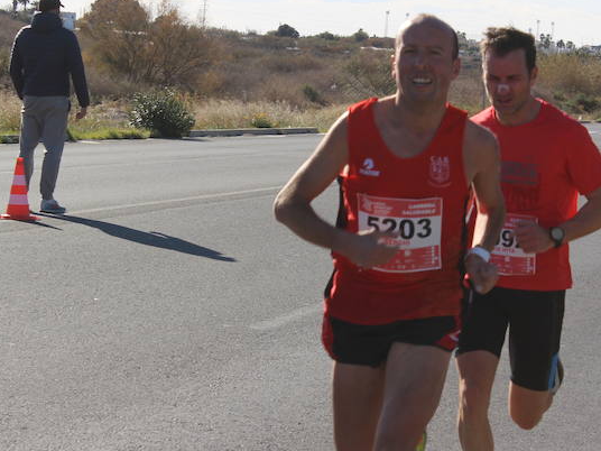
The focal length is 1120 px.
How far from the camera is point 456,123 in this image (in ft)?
11.8

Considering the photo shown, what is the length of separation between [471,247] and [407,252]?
42 centimetres

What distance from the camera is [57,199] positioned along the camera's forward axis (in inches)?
507

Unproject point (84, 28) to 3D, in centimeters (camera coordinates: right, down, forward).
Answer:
(-991, -905, 5213)

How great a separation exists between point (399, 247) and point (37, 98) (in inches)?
343

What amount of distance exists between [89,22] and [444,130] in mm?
50055

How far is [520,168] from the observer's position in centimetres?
437

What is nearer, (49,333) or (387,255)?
(387,255)

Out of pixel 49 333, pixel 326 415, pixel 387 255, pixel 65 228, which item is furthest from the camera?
pixel 65 228

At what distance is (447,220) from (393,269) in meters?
0.25

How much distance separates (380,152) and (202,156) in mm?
16849

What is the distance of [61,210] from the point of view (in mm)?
11669

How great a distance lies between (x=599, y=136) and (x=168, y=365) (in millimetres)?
33164

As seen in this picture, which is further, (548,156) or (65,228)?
(65,228)

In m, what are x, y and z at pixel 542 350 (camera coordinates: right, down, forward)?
(0.94, 0.49, 4.32)

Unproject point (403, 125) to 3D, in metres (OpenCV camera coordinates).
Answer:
(0.33, -0.32, 3.57)

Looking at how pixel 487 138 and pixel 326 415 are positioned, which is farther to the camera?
pixel 326 415

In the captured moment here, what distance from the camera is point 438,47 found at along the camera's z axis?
138 inches

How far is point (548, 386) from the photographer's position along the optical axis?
4.38m

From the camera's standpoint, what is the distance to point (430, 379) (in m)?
3.49

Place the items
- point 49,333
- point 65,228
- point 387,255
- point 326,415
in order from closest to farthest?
point 387,255, point 326,415, point 49,333, point 65,228

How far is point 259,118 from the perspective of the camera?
33.2m

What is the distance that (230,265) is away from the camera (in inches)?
370
